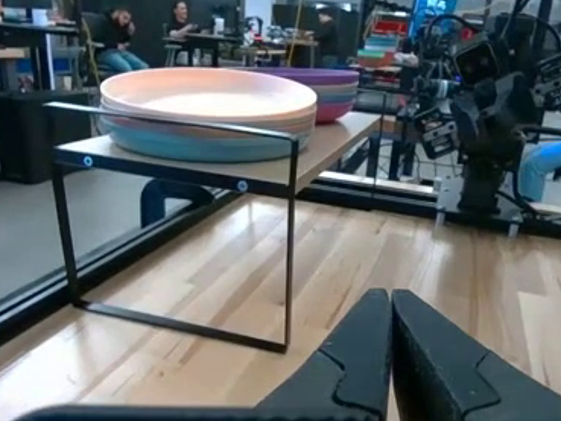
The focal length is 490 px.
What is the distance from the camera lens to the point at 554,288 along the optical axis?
524 mm

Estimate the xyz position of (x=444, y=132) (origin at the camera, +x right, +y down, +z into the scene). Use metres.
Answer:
(0.200, -0.094, 0.582)

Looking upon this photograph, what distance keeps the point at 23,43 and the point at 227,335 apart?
4332mm

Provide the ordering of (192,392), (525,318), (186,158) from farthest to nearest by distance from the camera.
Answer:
(525,318)
(186,158)
(192,392)

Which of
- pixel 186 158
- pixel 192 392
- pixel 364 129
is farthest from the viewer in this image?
pixel 364 129

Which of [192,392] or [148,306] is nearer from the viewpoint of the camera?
[192,392]

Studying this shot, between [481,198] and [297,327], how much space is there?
405 millimetres

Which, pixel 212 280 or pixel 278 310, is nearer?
pixel 278 310

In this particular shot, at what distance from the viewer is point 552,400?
0.056m

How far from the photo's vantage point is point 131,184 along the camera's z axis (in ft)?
12.340

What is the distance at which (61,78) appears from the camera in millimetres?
4545

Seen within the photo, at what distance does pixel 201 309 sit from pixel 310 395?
42.2 cm

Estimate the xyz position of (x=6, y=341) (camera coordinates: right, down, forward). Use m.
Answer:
(-0.213, 0.104, 0.415)

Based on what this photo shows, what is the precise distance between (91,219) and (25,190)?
77.1cm

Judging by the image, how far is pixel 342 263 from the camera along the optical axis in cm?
57.4

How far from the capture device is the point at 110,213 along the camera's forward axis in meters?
3.207

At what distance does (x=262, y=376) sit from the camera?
1.245ft

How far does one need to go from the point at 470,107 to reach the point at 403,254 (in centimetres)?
19.5

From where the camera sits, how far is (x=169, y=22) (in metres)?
4.566

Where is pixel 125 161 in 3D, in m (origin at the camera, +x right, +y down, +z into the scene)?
(-0.115, -0.036, 0.393)

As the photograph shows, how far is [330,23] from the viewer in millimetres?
4102

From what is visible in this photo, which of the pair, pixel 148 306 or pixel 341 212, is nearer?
pixel 148 306

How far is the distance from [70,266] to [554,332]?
17.75 inches
